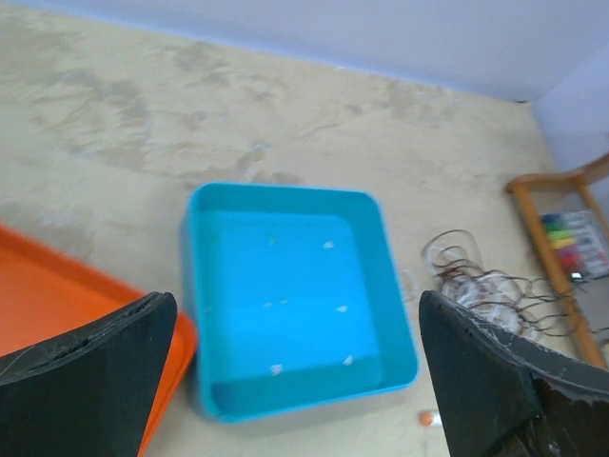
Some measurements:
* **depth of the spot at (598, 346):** 0.521 metres
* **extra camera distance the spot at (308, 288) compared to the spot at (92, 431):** 0.303 metres
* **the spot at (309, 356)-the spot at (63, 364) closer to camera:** the spot at (63, 364)
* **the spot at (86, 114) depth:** 0.380 metres
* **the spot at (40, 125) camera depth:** 0.359 metres
